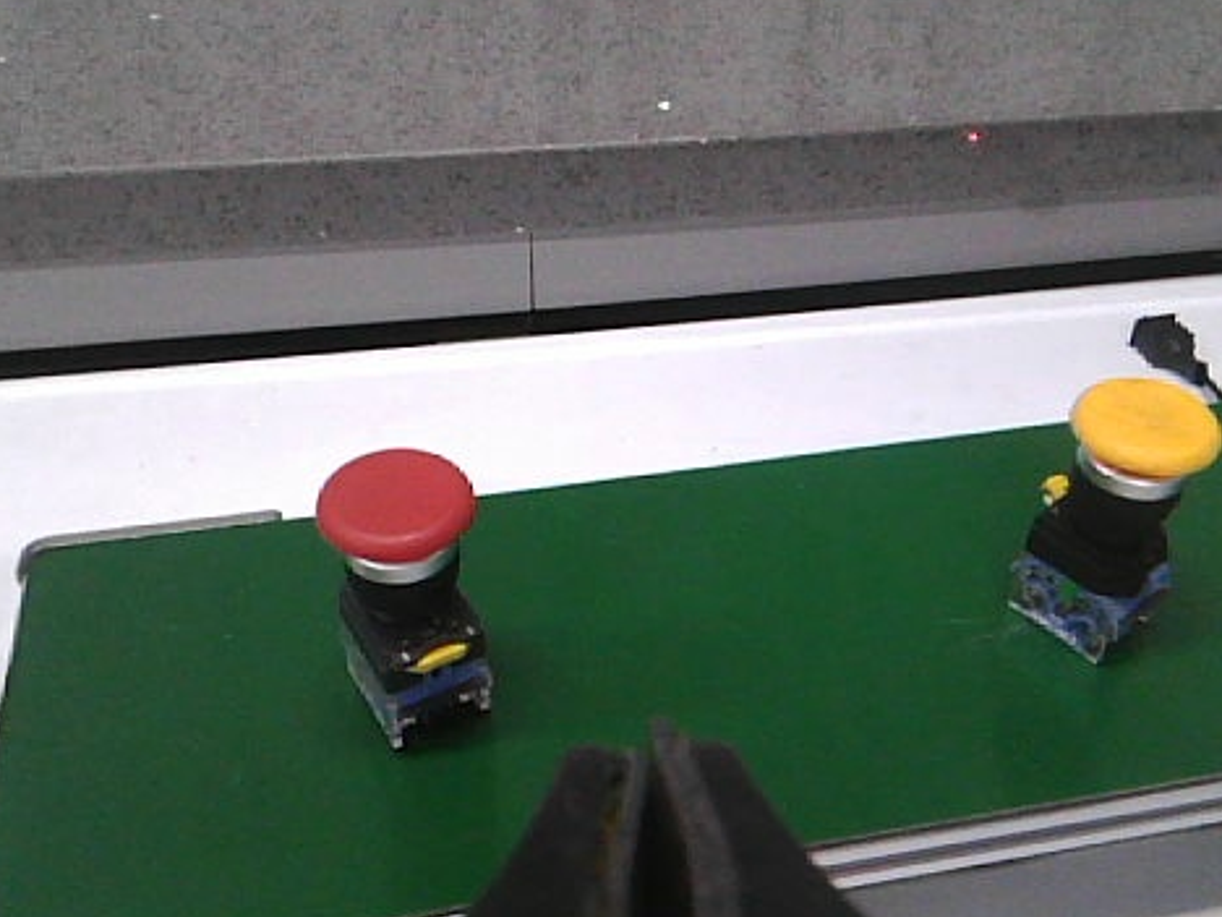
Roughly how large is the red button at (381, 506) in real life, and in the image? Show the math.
Physical size ≈ 3.7 cm
Opposite edges: (317, 506), (473, 506)
Size in pixels = 473 - 317 = 156 px
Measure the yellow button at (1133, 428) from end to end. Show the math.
Physical size ≈ 3.7 cm
Opposite edges: (1074, 428), (1220, 428)
Size in pixels = 1220 - 1074 = 146 px
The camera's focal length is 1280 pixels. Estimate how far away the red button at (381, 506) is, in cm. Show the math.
Depth = focal length · physical size / size in pixels = 1280 · 3.7 / 156 = 30.4 cm
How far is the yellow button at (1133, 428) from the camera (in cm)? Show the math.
Depth = focal length · physical size / size in pixels = 1280 · 3.7 / 146 = 32.4 cm
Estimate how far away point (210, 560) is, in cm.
39.7
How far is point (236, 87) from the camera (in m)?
0.56
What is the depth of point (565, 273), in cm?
58.8
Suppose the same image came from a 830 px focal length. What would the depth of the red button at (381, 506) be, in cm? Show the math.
Depth = focal length · physical size / size in pixels = 830 · 3.7 / 156 = 19.7 cm
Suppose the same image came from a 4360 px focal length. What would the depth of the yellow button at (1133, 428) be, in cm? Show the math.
Depth = focal length · physical size / size in pixels = 4360 · 3.7 / 146 = 110.5 cm
